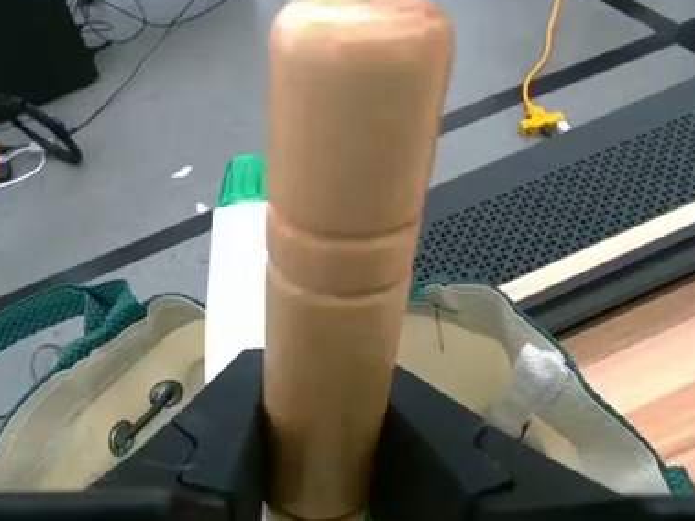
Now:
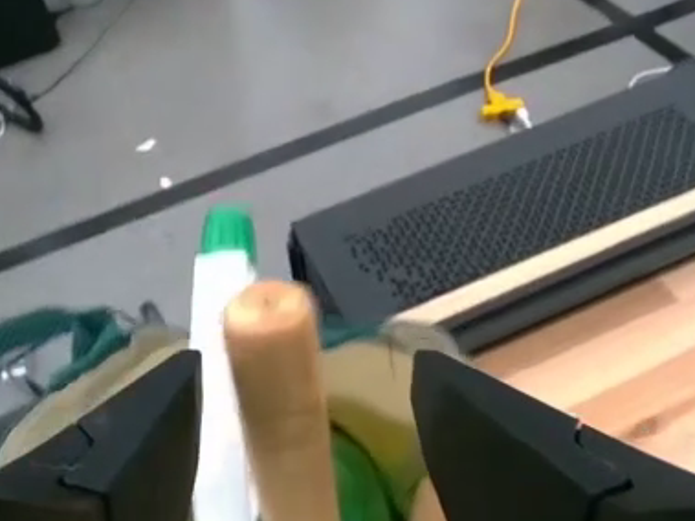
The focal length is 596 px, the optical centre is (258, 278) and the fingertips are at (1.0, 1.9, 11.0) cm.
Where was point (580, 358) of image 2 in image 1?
[653, 350]
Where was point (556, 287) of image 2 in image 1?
[620, 271]
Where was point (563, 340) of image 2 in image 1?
[634, 330]
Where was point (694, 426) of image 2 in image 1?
out of view
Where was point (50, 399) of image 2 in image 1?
[57, 378]
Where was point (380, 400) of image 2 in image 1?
[426, 375]
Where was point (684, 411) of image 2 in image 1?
out of view
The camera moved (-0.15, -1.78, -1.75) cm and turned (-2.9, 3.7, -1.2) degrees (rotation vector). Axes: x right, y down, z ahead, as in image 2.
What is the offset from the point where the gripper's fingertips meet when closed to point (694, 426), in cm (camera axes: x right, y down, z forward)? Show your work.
Match in image 1: out of view, so can't triangulate
Estimated depth ≈ 28.1 cm
Right of the camera ≈ 20.9 cm
Down from the camera ≈ 7.1 cm
From the fingertips = (right, down, depth) - fingertips = (20.9, 7.1, 28.1) - (1.0, 1.9, 11.0) = (19.9, 5.2, 17.1) cm
Between the fingers? no
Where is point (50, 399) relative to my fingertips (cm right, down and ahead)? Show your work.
Match in image 1: (57, 378)
Lens distortion: small
Corrected for the turn = (57, 378) rotated by (2.9, -3.7, 1.2) degrees = (13, 345)
Parallax in y = 345 - 399 = -54 px
Pixels from centre = 345 - 278 = 67 px
Depth = (focal length * move down - pixels from centre * move ahead) / parallax = (596 * (-1.78) - 67 * (-1.75)) / (-54) = (-1060.88 - (-117.25)) / (-54) = -943.63 / (-54) = 17.5 cm
Right of the camera = (x - centre x) * depth / focal length = (50 - 258) * 17.5 / 596 = -6.1 cm
Down from the camera = (y - centre y) * depth / focal length = (399 - 278) * 17.5 / 596 = 3.6 cm
From the fingertips = (right, down, depth) - fingertips = (-6.1, 3.6, 17.5) - (1.0, 1.9, 11.0) = (-7.1, 1.7, 6.5) cm
Between the fingers? no
